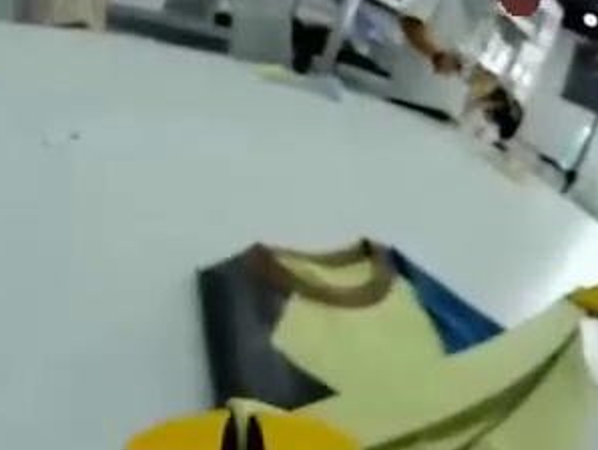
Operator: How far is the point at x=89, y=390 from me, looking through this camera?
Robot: 17.2 centimetres
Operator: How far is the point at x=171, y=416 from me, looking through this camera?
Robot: 18.1 centimetres
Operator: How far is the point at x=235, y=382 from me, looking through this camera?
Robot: 20.0 centimetres
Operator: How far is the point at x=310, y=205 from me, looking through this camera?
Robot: 44.4 centimetres
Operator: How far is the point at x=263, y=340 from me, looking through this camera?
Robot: 24.2 centimetres
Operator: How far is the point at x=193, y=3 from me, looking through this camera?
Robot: 244.6 centimetres
